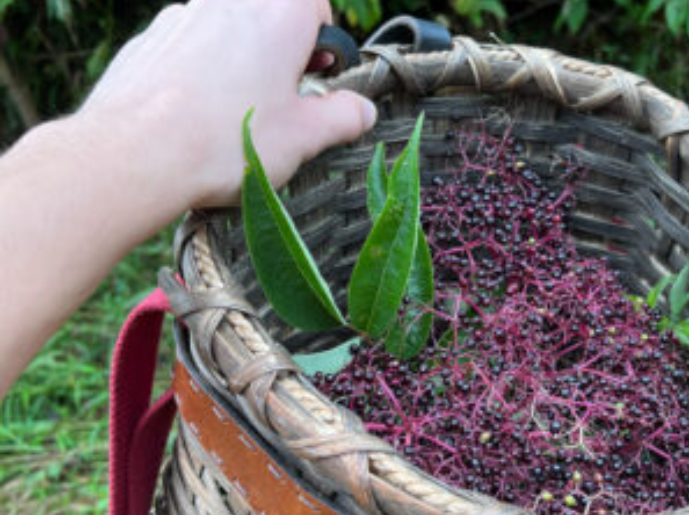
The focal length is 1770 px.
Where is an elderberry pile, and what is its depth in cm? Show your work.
Pixel: (541, 365)
Edge pixels: (425, 189), (666, 509)
Size in the image = √((666 − 425)² + (509 − 189)²) = 401 px
Real size ≈ 22.1 cm
Distance = focal length × real size / size in the image = 1770 × 22.1 / 401 = 97.5 cm
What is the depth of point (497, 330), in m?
1.001
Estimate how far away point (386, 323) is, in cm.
96.5
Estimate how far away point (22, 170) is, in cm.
85.4
